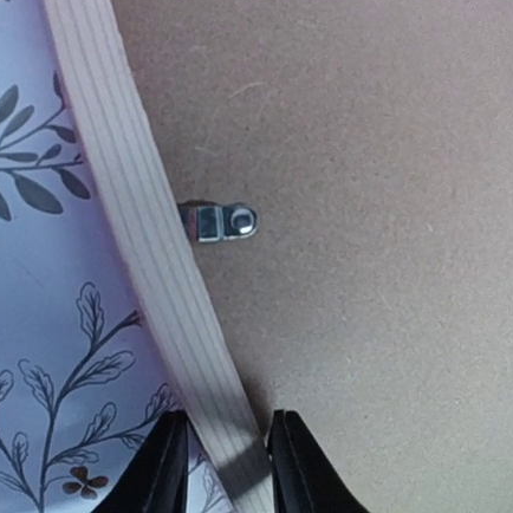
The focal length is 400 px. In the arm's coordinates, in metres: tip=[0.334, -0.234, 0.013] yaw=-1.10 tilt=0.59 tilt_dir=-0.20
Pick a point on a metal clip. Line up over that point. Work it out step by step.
Metal clip: pixel (210, 222)
Where the gripper would land: (230, 427)
Gap right in the image ≈ -0.004 m
Gap up in the image ≈ 0.051 m
Image right, in the arm's axes = (cos(yaw), sin(yaw)) = (cos(-1.10), sin(-1.10)) = (0.454, -0.891)
Image up, in the arm's axes = (-sin(yaw), cos(yaw)) = (0.891, 0.454)
Move = gap right × image right + gap up × image up = -0.004 × (0.454, -0.891) + 0.051 × (0.891, 0.454) = (0.044, 0.027) m
Goal = tip + move = (0.334, -0.234) + (0.044, 0.027) = (0.378, -0.207) m
Distance to move = √(0.044² + 0.027²) = 0.052 m
Lined up before moving (within 0.02 m)? 0.052 ≥ 0.02, so no
